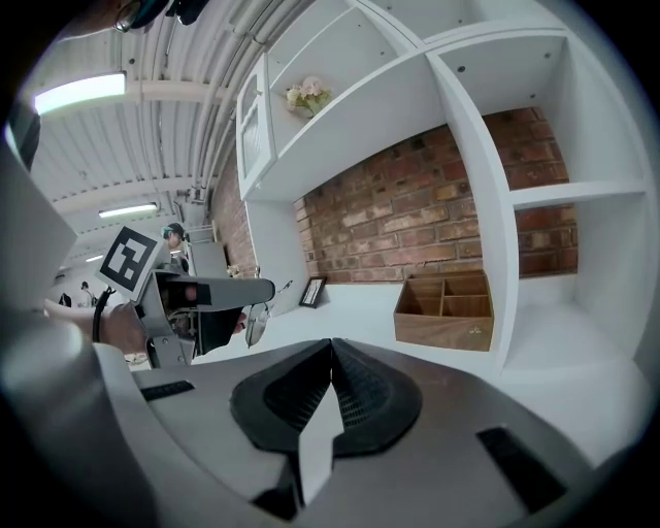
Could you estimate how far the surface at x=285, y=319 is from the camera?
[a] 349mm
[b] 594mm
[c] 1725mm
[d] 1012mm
[b]
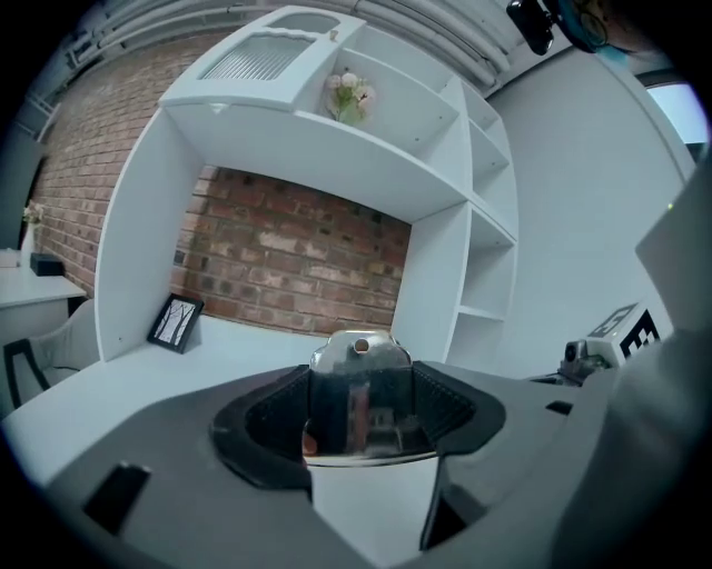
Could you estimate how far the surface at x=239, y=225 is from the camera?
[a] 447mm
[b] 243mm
[a]
